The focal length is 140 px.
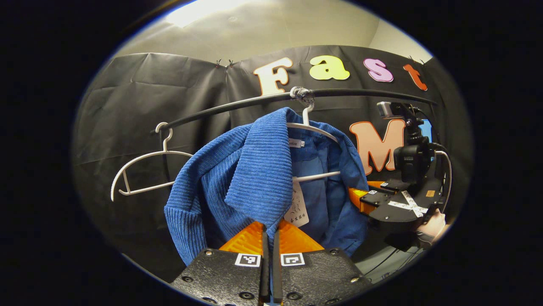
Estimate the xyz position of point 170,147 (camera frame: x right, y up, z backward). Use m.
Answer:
(-0.445, 0.041, -0.480)

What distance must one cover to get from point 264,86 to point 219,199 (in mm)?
770

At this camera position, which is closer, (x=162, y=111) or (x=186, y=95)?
(x=162, y=111)

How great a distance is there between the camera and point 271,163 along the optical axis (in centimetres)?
11.9

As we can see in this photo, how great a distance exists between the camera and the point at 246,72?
2.497 feet

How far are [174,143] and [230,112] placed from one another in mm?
430

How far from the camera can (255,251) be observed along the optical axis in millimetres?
71

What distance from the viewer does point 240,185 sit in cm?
11.5

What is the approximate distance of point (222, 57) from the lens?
78.9 centimetres

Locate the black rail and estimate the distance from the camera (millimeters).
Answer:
(237,104), 241 millimeters

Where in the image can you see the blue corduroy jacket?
[258,170]

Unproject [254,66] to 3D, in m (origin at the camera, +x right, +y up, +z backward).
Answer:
(-0.113, 0.690, -0.737)

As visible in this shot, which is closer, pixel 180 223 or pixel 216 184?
pixel 180 223

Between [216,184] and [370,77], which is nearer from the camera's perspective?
[216,184]

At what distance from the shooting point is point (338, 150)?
0.264 m

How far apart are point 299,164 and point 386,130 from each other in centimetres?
54.4

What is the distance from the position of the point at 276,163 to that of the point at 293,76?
74.3cm

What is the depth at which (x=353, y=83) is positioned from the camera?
1.716ft

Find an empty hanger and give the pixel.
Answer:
(144, 164)

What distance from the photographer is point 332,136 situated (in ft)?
0.782
